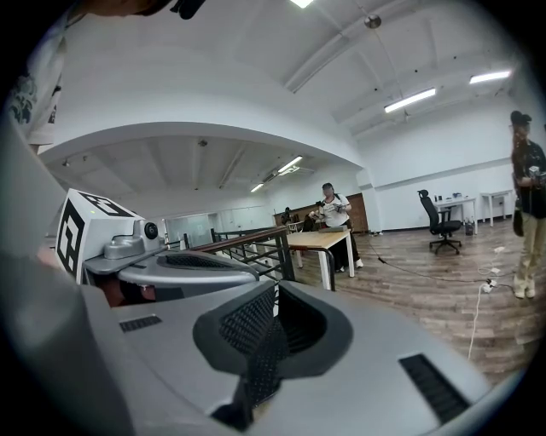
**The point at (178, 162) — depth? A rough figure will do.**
The point at (178, 162) sits about 3.64 m away.

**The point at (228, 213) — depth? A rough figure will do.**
The point at (228, 213) sits about 6.12 m away.

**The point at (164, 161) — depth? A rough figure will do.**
The point at (164, 161) sits about 3.29 m away.

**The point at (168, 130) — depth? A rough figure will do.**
The point at (168, 130) sits about 0.89 m away.

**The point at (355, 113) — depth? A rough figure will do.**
The point at (355, 113) sits about 2.31 m away.

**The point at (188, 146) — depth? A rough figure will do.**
The point at (188, 146) sits about 3.05 m away.

